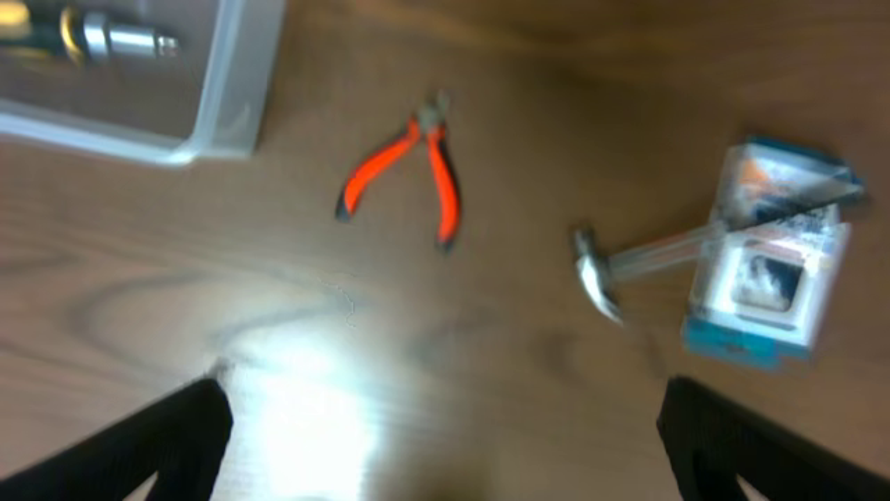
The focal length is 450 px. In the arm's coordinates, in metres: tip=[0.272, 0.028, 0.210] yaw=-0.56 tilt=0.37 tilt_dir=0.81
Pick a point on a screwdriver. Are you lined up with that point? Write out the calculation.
Screwdriver: pixel (42, 34)
Going straight down, the gripper lands at: (418, 278)
Gap right in the image ~ -0.232 m
Gap up in the image ~ 0.155 m
Image right, in the arm's axes = (cos(yaw), sin(yaw)) = (cos(-0.56), sin(-0.56)) = (0.847, -0.531)
Image up, in the arm's axes = (-sin(yaw), cos(yaw)) = (0.531, 0.847)
Move = gap right * image right + gap up * image up = -0.232 * (0.847, -0.531) + 0.155 * (0.531, 0.847) = (-0.114, 0.254) m
Target = tip + move = (0.272, 0.028) + (-0.114, 0.254) = (0.158, 0.282) m
Distance to move = sqrt((-0.114)**2 + 0.254**2) = 0.278 m
Lined up (within 0.02 m)? 0.278 >= 0.02, so no
